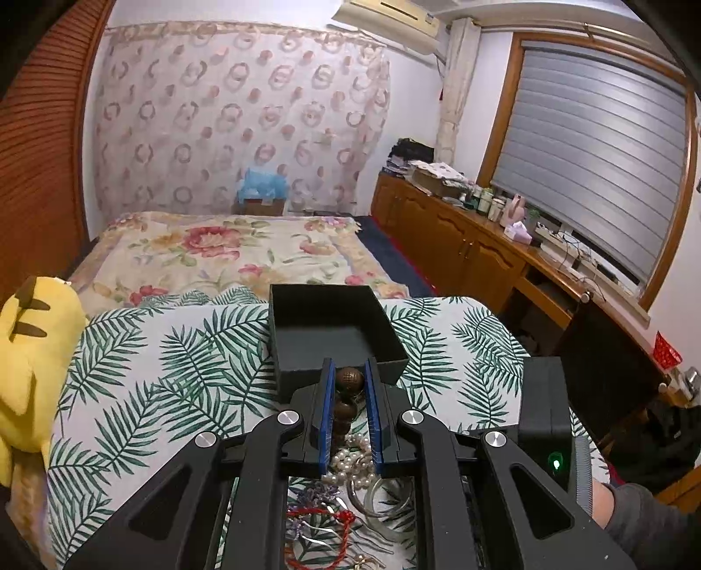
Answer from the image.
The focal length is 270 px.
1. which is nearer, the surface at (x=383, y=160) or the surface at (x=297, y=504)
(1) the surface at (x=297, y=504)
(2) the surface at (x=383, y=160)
(1) the surface at (x=297, y=504)
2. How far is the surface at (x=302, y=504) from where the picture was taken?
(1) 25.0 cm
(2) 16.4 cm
(2) 16.4 cm
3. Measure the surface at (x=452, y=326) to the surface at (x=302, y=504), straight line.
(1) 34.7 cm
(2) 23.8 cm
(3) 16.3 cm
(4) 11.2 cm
(1) 34.7 cm
